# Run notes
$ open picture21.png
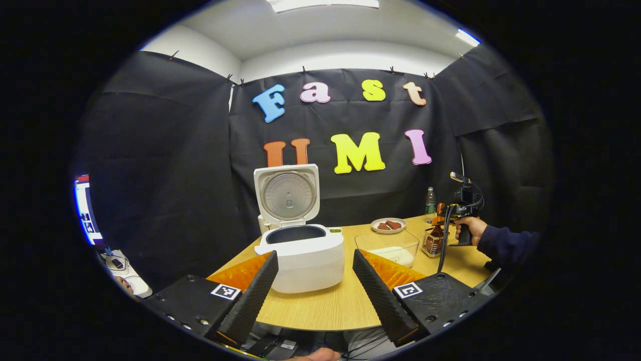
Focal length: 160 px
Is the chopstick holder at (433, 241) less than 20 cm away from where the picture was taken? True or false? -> False.
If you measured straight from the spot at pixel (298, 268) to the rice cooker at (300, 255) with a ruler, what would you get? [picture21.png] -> Approx. 4.1 cm.
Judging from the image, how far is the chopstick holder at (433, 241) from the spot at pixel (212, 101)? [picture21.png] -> Approx. 149.7 cm.
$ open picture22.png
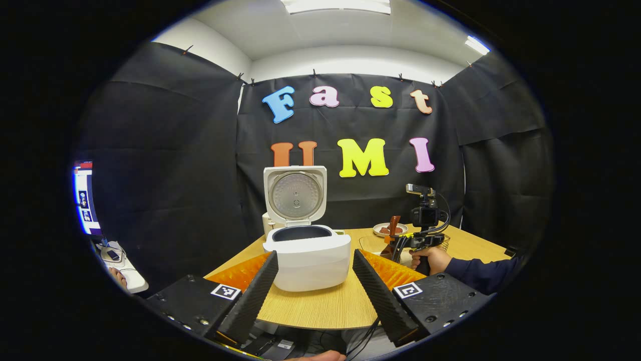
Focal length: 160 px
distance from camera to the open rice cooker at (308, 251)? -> Approx. 32.3 cm.
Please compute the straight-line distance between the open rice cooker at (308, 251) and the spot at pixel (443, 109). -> Approx. 143.2 cm.
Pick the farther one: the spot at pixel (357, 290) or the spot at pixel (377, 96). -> The spot at pixel (377, 96).
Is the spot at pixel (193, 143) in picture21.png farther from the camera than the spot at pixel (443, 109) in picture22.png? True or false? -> False.
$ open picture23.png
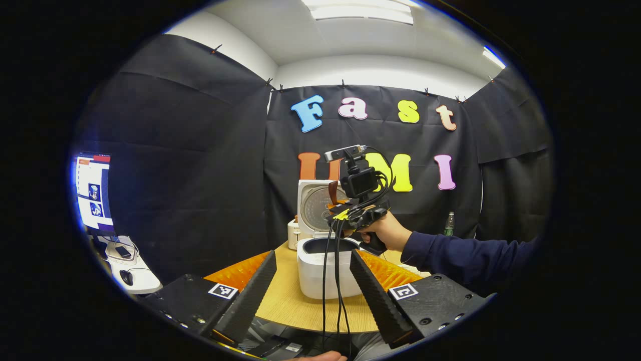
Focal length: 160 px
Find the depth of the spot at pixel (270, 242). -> Approx. 107.4 cm.
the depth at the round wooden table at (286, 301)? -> Approx. 34.2 cm.
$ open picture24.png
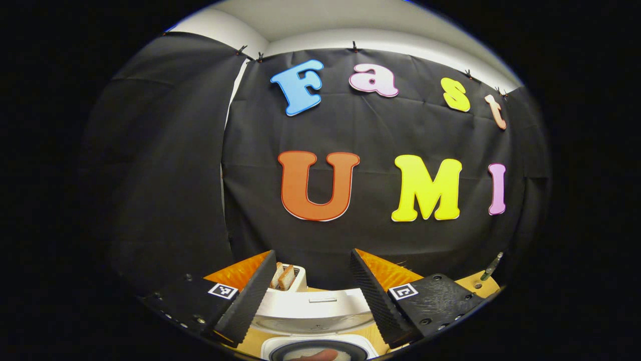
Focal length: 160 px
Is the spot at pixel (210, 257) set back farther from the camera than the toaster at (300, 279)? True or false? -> True.
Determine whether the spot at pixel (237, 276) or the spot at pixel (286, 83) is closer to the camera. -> The spot at pixel (237, 276).
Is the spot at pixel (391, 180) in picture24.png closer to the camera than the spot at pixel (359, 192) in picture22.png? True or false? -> True.
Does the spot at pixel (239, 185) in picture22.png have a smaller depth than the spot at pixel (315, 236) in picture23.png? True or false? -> False.
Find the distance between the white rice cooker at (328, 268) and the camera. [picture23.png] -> Approx. 32.6 cm.
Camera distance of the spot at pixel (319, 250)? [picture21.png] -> Approx. 32.3 cm.
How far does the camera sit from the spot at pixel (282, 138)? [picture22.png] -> Approx. 104.1 cm.
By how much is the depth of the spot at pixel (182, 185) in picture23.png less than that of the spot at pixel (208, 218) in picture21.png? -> 19.4 cm.
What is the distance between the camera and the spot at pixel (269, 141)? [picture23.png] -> Approx. 111.3 cm.
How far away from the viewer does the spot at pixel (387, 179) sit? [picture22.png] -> Approx. 100.2 cm.
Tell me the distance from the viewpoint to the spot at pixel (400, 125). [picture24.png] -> Approx. 53.3 cm.
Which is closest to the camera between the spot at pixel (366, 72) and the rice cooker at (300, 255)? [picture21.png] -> The rice cooker at (300, 255).
